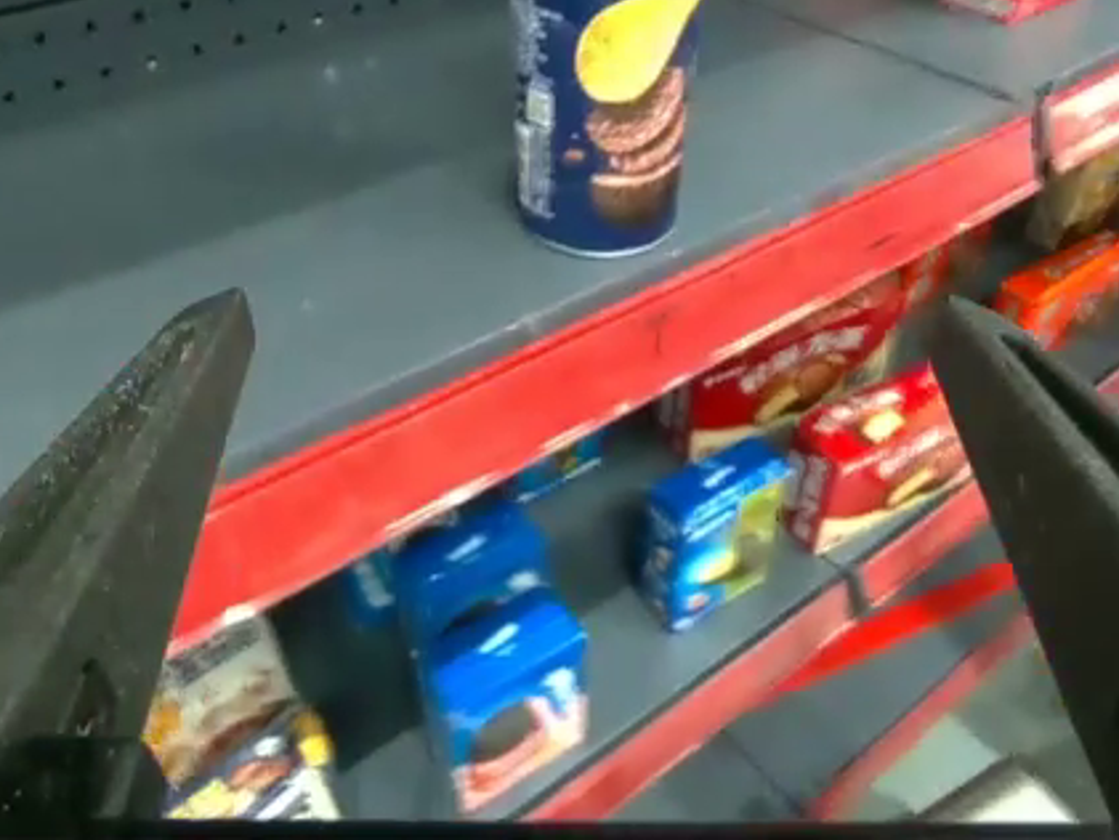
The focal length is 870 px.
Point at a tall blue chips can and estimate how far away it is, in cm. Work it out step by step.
Pixel: (602, 57)
Edge pixels: (516, 69), (692, 69)
Apparent size = 692 - 516 = 176 px
Actual size ~ 5.9 cm
Depth = focal length * actual size / apparent size = 870 * 5.9 / 176 = 29.2 cm
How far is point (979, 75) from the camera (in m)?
0.464
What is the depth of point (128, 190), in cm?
37.4
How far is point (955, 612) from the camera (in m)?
1.092
